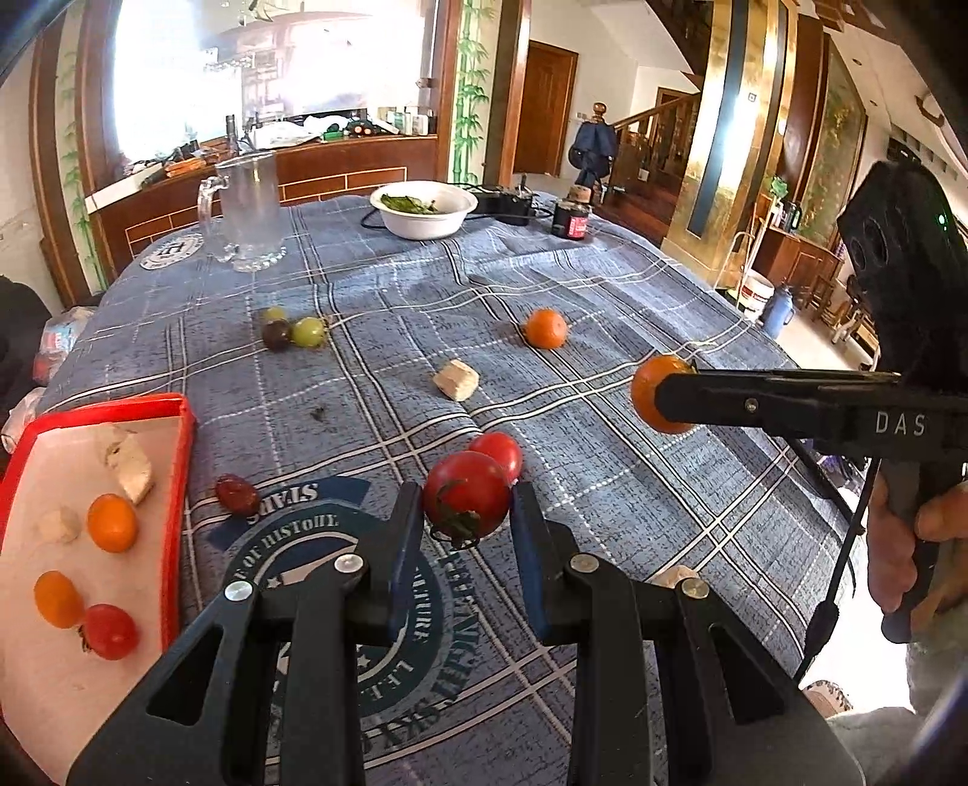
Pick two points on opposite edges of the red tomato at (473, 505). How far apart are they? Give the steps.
True span ~ 2.8 cm
Edges: (445, 458), (490, 533)
Span in the image = sqrt((490 - 445)**2 + (533 - 458)**2) = 87 px
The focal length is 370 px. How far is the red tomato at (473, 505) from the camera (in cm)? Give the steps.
Distance from the camera = focal length * true span / span in the image = 370 * 2.8 / 87 = 11.9 cm
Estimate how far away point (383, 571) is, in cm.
7.7
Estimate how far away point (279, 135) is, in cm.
88.8
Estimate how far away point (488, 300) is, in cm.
36.5
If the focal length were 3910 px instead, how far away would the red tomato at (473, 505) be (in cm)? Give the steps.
Distance from the camera = focal length * true span / span in the image = 3910 * 2.8 / 87 = 125.8 cm
